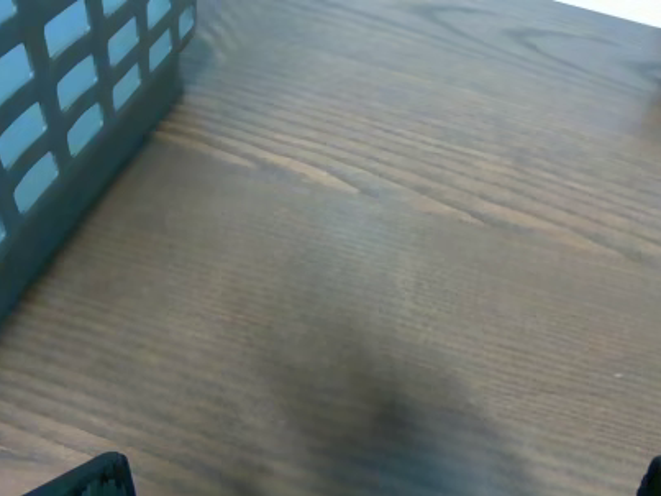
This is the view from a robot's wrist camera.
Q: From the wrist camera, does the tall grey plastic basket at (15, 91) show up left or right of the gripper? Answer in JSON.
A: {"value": "left"}
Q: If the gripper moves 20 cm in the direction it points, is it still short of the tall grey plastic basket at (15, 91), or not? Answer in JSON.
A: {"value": false}
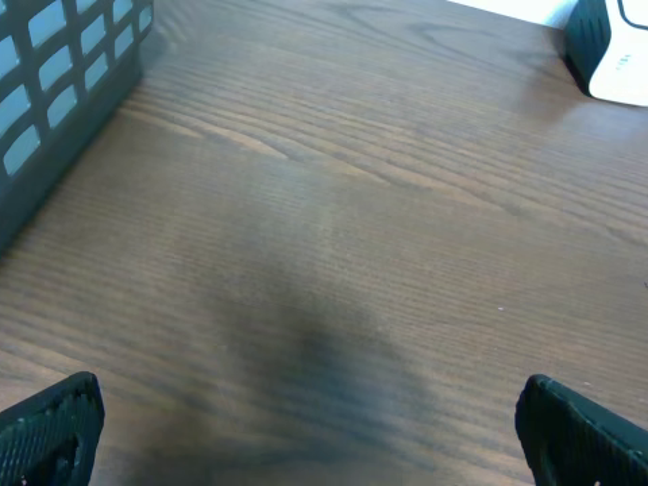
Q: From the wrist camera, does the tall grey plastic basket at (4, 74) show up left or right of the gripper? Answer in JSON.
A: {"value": "left"}
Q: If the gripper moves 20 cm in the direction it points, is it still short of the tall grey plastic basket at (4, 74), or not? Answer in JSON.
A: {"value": false}
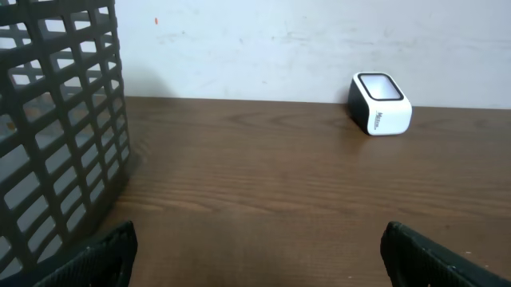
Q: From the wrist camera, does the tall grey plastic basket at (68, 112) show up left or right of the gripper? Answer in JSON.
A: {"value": "left"}
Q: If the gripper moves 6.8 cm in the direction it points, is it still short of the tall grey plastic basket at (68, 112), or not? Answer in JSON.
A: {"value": true}
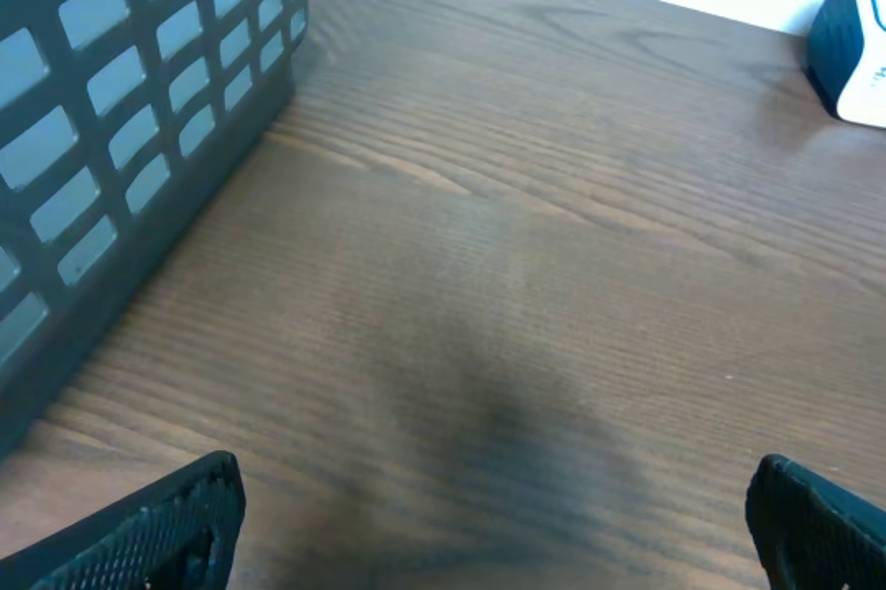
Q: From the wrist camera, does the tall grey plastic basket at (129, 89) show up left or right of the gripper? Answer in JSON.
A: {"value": "left"}
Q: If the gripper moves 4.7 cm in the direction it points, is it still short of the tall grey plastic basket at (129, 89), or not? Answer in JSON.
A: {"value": true}
